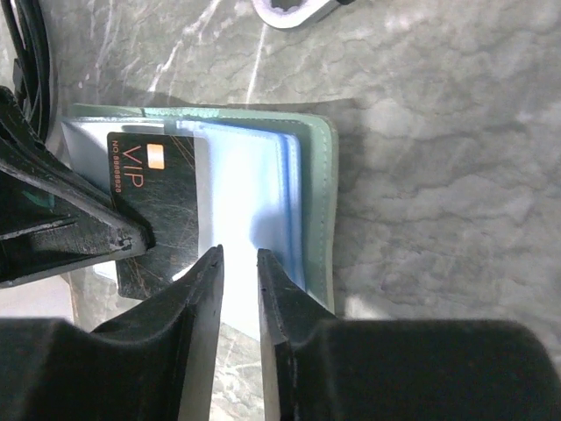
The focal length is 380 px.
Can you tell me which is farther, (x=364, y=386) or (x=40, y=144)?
(x=40, y=144)

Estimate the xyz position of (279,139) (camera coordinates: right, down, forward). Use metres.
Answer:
(-0.001, -0.025, 0.133)

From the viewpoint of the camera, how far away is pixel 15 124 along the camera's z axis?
18.8cm

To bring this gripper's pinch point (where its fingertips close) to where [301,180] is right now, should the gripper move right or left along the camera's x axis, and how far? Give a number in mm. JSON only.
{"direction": "right", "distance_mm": 23}

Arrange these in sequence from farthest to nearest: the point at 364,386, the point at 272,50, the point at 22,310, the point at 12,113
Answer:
the point at 22,310, the point at 12,113, the point at 272,50, the point at 364,386

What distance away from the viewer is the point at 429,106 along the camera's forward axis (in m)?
0.111

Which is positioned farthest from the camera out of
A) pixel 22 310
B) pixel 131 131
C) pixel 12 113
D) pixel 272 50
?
pixel 22 310

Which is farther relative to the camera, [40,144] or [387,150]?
[40,144]

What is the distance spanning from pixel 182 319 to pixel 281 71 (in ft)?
0.312

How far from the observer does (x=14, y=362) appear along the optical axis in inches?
1.16

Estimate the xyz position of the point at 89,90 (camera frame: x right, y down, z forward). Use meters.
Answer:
(-0.112, -0.070, 0.214)

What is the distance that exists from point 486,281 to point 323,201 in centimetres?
5.5

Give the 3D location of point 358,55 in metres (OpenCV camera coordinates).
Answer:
(0.024, -0.048, 0.119)

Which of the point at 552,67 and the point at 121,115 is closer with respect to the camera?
the point at 552,67

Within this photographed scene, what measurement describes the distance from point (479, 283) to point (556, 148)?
4.2cm

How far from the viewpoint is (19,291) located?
278 millimetres

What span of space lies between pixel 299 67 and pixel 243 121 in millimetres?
31

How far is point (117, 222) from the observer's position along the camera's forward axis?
0.176 metres

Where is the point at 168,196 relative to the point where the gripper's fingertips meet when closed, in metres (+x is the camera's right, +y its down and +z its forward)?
(-0.036, -0.024, 0.025)

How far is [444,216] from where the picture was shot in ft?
0.384

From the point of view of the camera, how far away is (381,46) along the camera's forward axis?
0.374ft

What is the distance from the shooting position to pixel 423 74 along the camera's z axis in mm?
110

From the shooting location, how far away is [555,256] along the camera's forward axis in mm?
103

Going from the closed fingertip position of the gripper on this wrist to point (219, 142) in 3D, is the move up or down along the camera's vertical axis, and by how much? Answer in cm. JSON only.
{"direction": "up", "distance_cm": 4.6}

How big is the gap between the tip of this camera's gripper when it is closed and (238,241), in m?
0.017

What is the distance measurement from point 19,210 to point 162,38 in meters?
0.109

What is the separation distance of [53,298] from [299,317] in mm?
292
